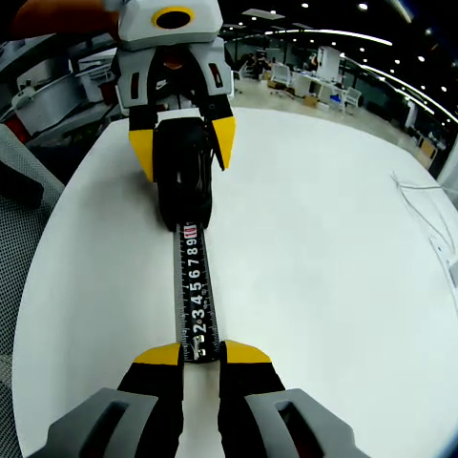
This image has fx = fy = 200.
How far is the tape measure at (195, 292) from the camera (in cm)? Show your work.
Real size ≈ 2.3 cm
Endpoints: (178, 294), (211, 291)
Size in the image = √((211 − 178)² + (294 − 291)²) = 33 px
Distance from the camera = focal length × real size / size in the image = 200 × 2.3 / 33 = 13.9 cm
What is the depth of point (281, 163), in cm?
23.2
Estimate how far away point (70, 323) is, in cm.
12.7
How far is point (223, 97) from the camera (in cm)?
13.9
